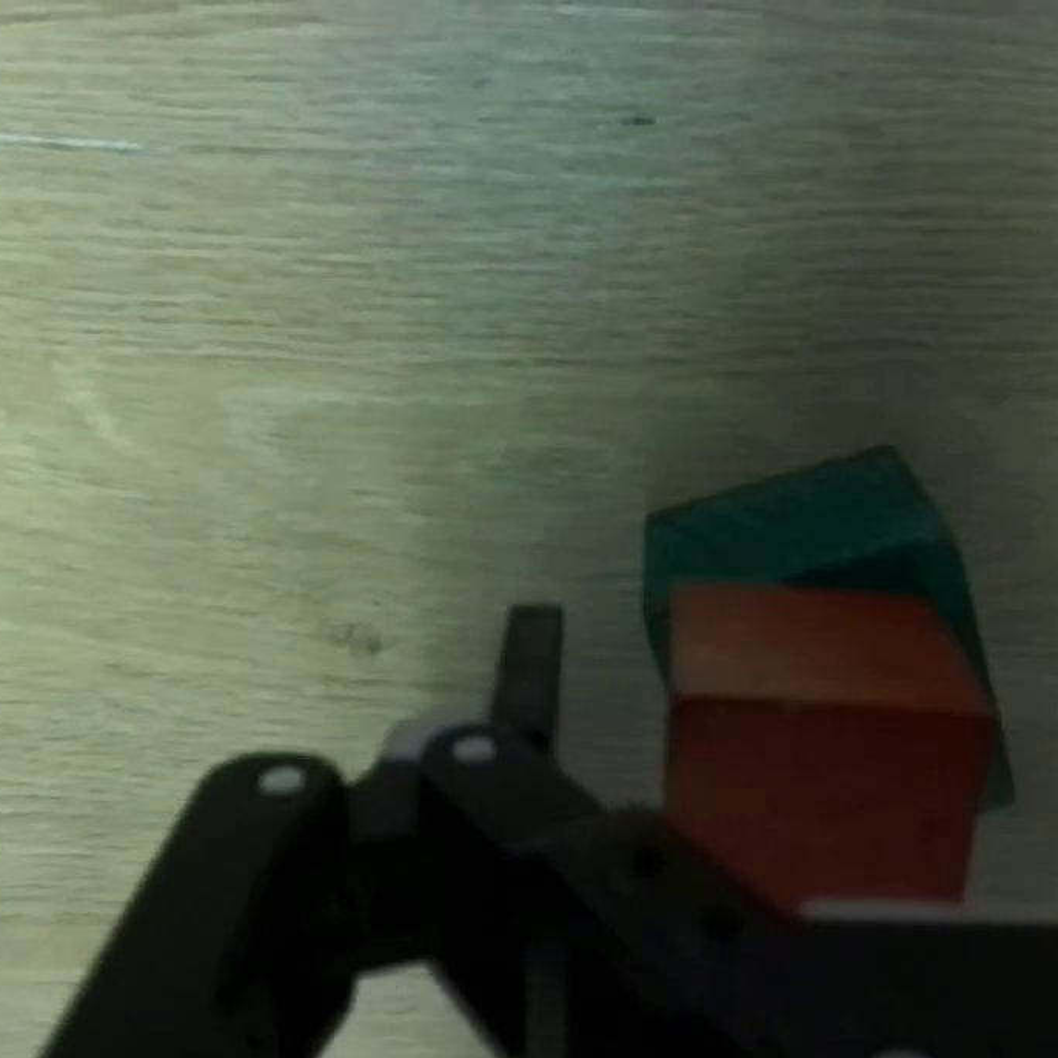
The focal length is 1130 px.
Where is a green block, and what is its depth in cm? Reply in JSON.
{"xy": [770, 527], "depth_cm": 19.6}
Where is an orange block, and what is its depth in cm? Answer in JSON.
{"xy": [832, 778], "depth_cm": 14.9}
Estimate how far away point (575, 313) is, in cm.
21.6
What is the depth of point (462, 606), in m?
0.24
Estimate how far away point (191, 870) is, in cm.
9.8
